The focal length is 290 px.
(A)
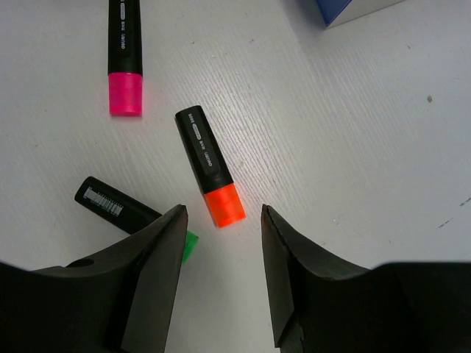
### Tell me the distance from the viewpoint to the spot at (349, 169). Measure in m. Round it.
0.28 meters

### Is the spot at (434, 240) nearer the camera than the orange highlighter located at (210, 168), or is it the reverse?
the orange highlighter located at (210, 168)

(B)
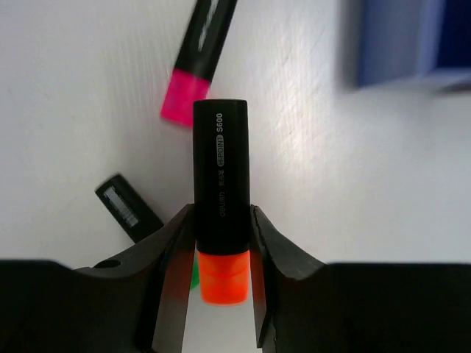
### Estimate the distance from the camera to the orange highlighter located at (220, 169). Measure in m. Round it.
0.13 meters

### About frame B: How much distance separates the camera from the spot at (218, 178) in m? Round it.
0.13 meters

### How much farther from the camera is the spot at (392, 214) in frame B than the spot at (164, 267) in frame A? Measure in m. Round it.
0.12 meters

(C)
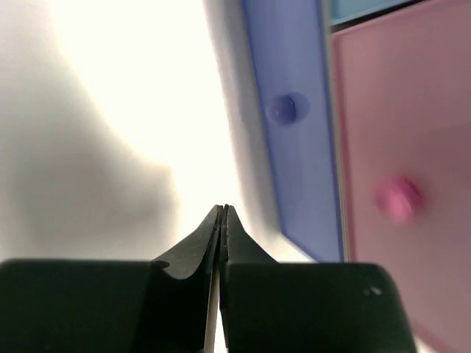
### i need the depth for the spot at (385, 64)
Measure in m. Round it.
0.11 meters

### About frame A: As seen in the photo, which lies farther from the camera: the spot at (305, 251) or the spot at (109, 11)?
the spot at (109, 11)

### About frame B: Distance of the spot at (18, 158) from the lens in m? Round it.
0.22 meters

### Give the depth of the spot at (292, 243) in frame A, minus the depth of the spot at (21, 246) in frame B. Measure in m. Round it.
-0.14 meters

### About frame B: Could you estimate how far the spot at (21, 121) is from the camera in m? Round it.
0.21 meters

